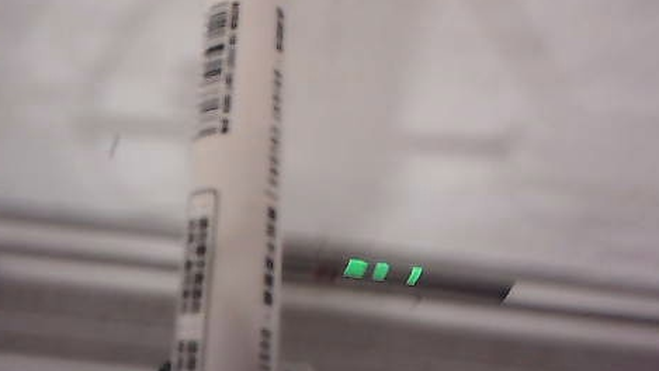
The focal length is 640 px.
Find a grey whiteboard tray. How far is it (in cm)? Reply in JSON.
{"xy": [555, 350], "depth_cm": 35.1}
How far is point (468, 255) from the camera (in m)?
0.33
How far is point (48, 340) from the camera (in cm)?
32.2
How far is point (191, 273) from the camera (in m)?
0.09
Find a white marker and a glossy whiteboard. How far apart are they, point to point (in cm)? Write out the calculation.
White marker: pixel (233, 167), depth: about 9.3 cm
Glossy whiteboard: pixel (499, 13), depth: about 21.8 cm
Offset in the image plane: about 9.3 cm
Depth offset = 21.8 - 9.3 = 12.5 cm
Straight-line distance = sqrt(offset in the image plane^2 + depth offset^2) = sqrt(9.3^2 + 12.5^2) = 15.6 cm
